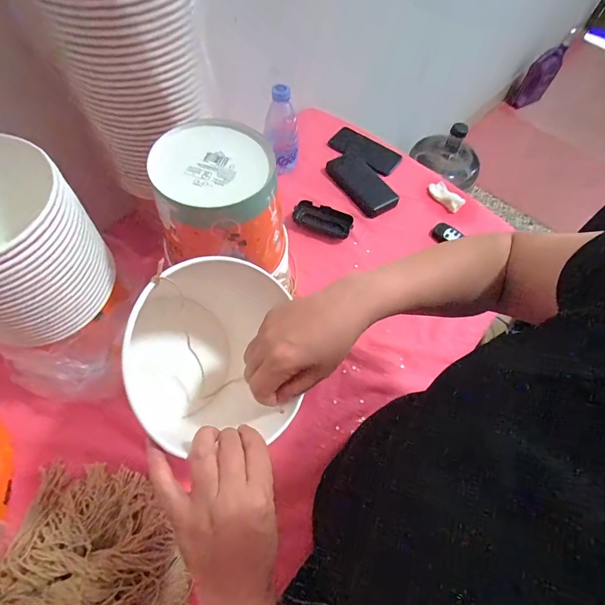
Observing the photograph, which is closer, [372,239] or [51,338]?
[51,338]

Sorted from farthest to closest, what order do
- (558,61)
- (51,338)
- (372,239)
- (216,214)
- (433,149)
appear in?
(558,61) → (433,149) → (372,239) → (51,338) → (216,214)

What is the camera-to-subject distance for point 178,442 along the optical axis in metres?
0.381

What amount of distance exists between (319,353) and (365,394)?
0.918 ft

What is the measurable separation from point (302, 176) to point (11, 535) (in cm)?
70.4

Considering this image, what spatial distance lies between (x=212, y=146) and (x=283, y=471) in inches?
16.19

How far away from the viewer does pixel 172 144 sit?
0.395 metres

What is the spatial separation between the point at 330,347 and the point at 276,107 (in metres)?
0.507

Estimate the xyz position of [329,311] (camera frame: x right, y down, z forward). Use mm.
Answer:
(23, 8, 312)

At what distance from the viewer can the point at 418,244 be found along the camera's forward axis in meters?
0.706

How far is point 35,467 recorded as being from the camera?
0.469 metres

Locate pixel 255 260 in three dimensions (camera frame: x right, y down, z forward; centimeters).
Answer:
(-5.5, -5.0, 43.3)

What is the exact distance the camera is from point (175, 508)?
25.6 cm

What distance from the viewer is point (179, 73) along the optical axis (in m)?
0.409

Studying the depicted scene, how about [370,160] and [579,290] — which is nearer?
[579,290]

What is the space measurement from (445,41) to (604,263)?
680 mm

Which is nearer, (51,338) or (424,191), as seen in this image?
(51,338)

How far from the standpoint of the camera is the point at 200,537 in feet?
0.838

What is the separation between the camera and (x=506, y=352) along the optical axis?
14.70 inches

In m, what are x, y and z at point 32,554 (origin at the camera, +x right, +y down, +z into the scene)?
(-0.278, 0.259, 0.378)

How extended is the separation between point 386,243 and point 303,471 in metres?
0.420

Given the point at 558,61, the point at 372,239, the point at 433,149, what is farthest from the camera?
the point at 558,61

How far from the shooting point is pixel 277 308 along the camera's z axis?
1.087ft
